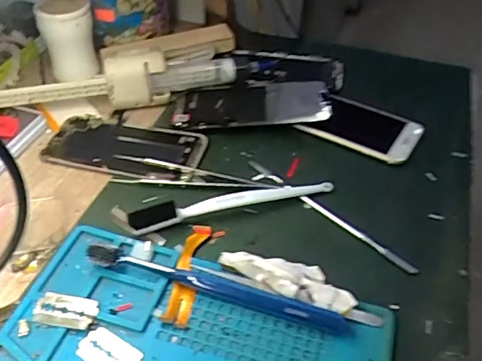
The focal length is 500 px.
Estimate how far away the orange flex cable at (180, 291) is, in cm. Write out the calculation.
Edge pixels: (202, 225), (173, 324)
Actual size across the line of sight ≈ 7.5 cm
Apparent size = √((202 - 173)² + (324 - 225)²) = 103 px
Depth = focal length × actual size / apparent size = 500 × 7.5 / 103 = 36.4 cm
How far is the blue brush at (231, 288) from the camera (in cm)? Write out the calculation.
Edge pixels: (87, 247), (347, 324)
Actual size across the line of sight ≈ 18.9 cm
Apparent size = √((347 - 87)² + (324 - 247)²) = 271 px
Depth = focal length × actual size / apparent size = 500 × 18.9 / 271 = 34.9 cm
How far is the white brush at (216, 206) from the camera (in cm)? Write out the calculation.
Edge pixels: (131, 227), (330, 182)
Actual size across the line of sight ≈ 16.8 cm
Apparent size = √((330 - 131)² + (227 - 182)²) = 204 px
Depth = focal length × actual size / apparent size = 500 × 16.8 / 204 = 41.2 cm
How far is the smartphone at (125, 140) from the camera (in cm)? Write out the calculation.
Edge pixels: (51, 140), (201, 160)
Actual size across the line of sight ≈ 14.3 cm
Apparent size = √((201 - 51)² + (160 - 140)²) = 151 px
Depth = focal length × actual size / apparent size = 500 × 14.3 / 151 = 47.4 cm
